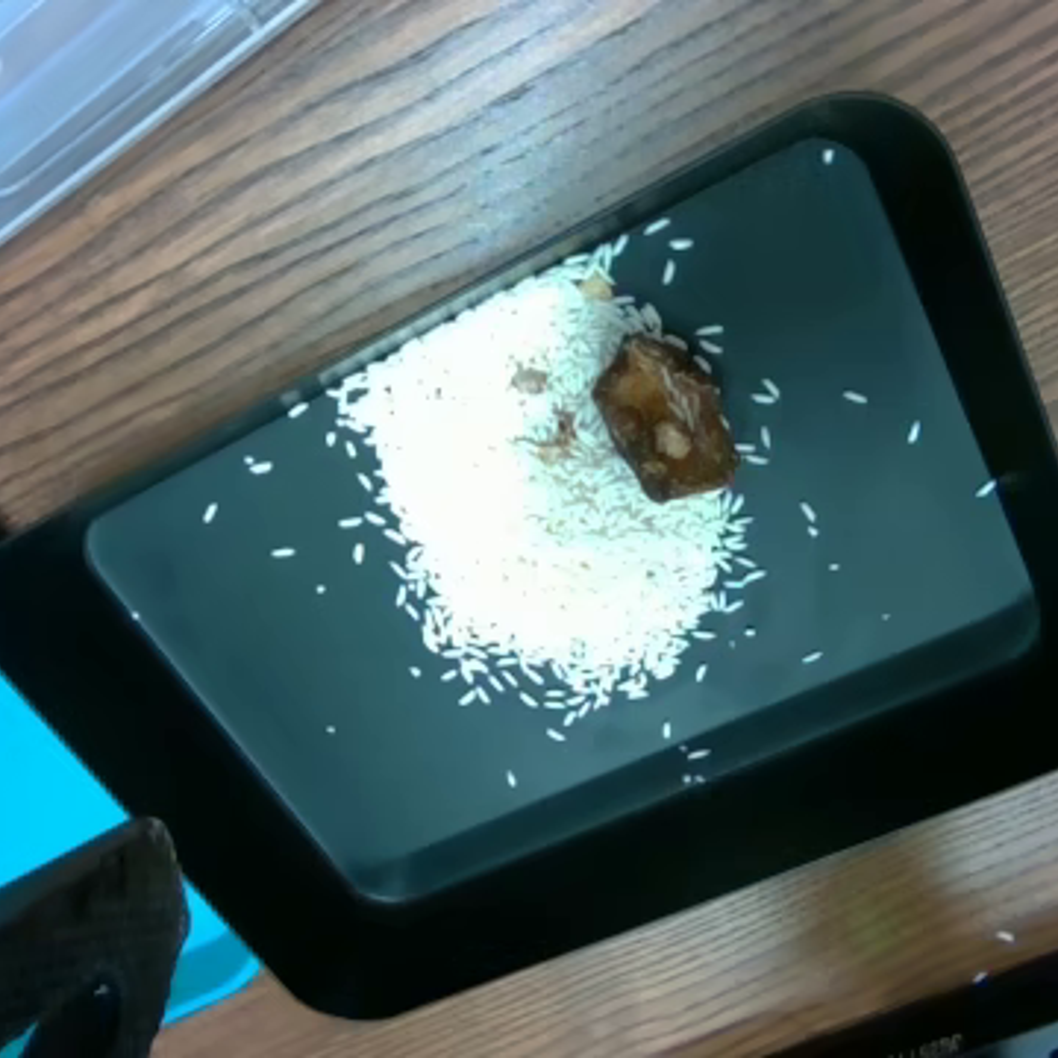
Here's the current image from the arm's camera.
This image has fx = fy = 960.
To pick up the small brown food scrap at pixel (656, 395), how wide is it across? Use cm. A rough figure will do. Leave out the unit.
3

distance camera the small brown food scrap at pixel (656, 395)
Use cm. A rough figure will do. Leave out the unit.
24

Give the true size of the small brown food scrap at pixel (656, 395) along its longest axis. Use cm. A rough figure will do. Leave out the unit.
4

